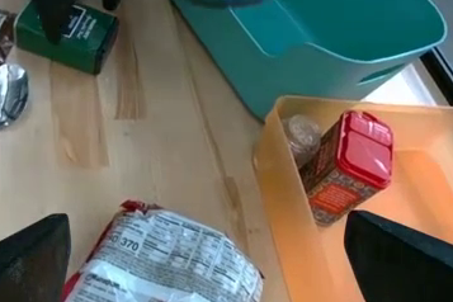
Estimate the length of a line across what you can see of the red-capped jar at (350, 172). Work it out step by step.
Actual span ≈ 6.0 cm
Endpoints: (325, 134), (367, 197)
Span in the image = sqrt((367 - 325)^2 + (197 - 134)^2) = 76 px
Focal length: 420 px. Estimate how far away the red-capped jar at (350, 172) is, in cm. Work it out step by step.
Depth = focal length * actual span / span in the image = 420 * 6.0 / 76 = 33.2 cm
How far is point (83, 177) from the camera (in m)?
0.337
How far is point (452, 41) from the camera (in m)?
2.357
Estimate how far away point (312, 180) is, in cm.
34.7
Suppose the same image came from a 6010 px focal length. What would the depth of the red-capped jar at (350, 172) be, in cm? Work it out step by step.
Depth = focal length * actual span / span in the image = 6010 * 6.0 / 76 = 474.5 cm
